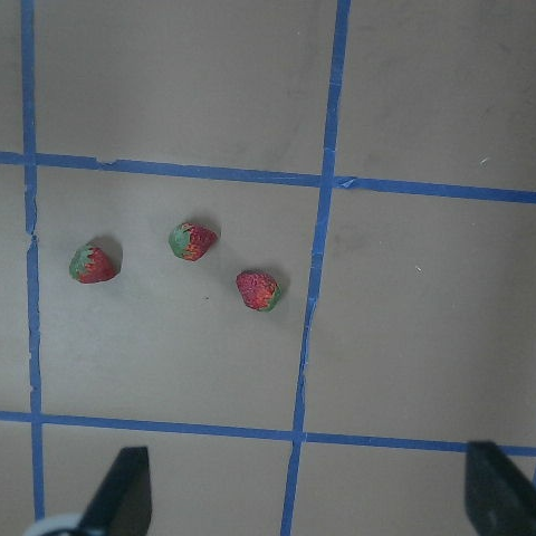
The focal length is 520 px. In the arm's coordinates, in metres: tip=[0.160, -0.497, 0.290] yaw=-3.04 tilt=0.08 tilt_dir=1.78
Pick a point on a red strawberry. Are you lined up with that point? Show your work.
Red strawberry: at (190, 240)
Spot straight below the gripper: (279, 274)
Error right in the picture ≈ -0.071 m
Error up in the picture ≈ 0.035 m
Picture right, in the arm's axes = (cos(yaw), sin(yaw)) = (cos(-3.04), sin(-3.04)) = (-0.995, -0.101)
Picture up, in the arm's axes = (-sin(yaw), cos(yaw)) = (0.101, -0.995)
Move = error right × picture right + error up × picture up = -0.071 × (-0.995, -0.101) + 0.035 × (0.101, -0.995) = (0.074, -0.028) m
New position = tip + move = (0.160, -0.497) + (0.074, -0.028) = (0.234, -0.525) m
Distance to move = √(0.074² + (-0.028)²) = 0.079 m
Lined up (within 0.02 m)? 0.079 ≥ 0.02, so no
